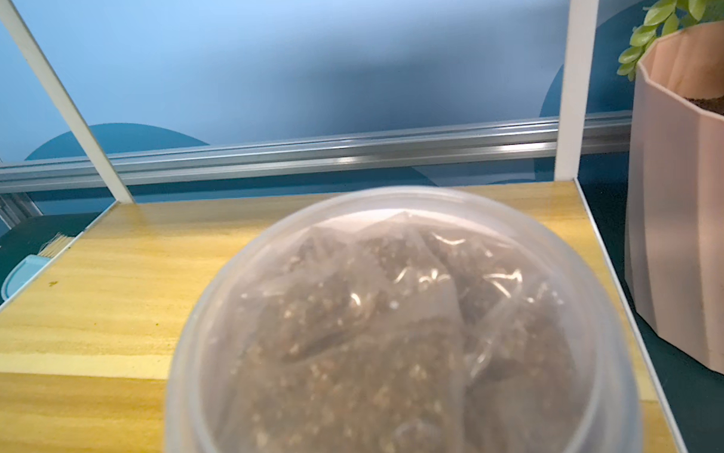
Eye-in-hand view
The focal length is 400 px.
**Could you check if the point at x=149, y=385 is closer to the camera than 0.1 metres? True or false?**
False.

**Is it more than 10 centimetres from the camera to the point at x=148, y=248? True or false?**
True.

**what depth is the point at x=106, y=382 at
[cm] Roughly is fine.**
The camera is 18 centimetres from the point at x=106, y=382.

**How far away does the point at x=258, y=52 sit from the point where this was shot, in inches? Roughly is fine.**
Estimated at 18 inches.

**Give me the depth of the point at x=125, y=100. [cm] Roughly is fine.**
I'd say 53 centimetres.

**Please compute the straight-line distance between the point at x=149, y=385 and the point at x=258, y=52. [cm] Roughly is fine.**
Just about 37 centimetres.

